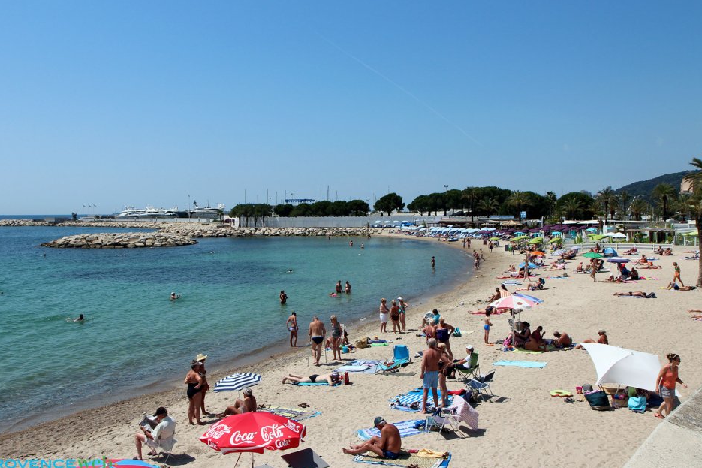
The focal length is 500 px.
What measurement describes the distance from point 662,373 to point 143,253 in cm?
6449

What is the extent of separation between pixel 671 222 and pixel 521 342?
4589cm

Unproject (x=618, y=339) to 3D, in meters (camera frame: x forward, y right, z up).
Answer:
(14.43, 7.72, -3.04)

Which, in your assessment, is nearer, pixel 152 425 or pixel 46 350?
pixel 152 425

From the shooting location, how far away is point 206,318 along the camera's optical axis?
2314 centimetres

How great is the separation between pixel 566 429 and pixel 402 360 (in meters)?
5.47

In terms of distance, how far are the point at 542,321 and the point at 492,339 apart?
3.10 meters

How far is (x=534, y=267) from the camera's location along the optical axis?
116 feet

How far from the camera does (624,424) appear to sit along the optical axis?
8.32m

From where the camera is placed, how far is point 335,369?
44.0 ft

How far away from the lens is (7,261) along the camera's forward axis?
54.4 meters

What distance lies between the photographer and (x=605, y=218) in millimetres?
75304

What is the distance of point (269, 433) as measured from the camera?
20.2 ft

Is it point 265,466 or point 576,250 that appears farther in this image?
point 576,250

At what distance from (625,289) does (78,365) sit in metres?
22.7

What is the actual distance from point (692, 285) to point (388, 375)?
18.1m

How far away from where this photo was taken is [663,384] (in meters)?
8.45

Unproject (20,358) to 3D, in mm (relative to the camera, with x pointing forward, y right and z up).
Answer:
(16621, -11134, -4206)

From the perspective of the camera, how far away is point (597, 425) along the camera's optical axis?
8.29m

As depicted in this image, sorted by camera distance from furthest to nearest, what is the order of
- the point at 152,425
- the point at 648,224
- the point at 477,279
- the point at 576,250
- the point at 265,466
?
the point at 648,224
the point at 576,250
the point at 477,279
the point at 152,425
the point at 265,466

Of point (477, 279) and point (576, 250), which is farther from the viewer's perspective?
point (576, 250)

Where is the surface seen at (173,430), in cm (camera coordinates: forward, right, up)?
(815, -294, -325)

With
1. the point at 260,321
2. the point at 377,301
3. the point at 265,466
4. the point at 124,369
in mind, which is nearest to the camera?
the point at 265,466
